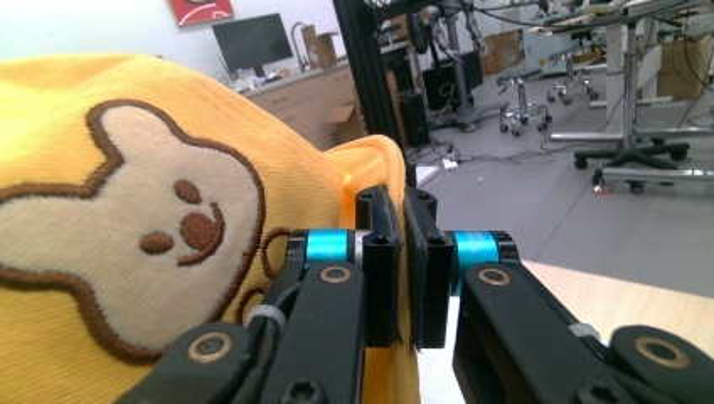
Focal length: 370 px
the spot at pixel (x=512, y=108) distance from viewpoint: 10 ft.
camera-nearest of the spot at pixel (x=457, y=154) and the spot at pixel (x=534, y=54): The spot at pixel (x=457, y=154).
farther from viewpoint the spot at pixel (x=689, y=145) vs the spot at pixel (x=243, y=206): The spot at pixel (x=689, y=145).
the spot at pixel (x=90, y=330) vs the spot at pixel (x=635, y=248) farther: The spot at pixel (x=635, y=248).
